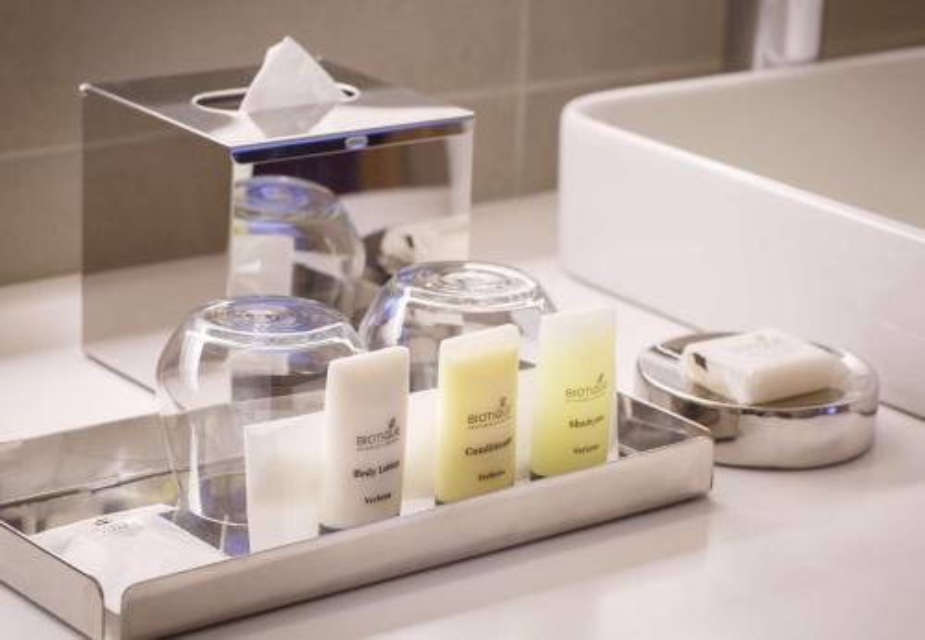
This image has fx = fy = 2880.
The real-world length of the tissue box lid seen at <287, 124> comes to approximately 178 mm.
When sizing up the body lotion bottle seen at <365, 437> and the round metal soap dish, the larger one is the round metal soap dish.
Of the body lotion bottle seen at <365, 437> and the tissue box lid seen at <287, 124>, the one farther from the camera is the tissue box lid.
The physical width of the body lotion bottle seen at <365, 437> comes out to 31 mm.
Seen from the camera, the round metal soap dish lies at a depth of 1220 mm.
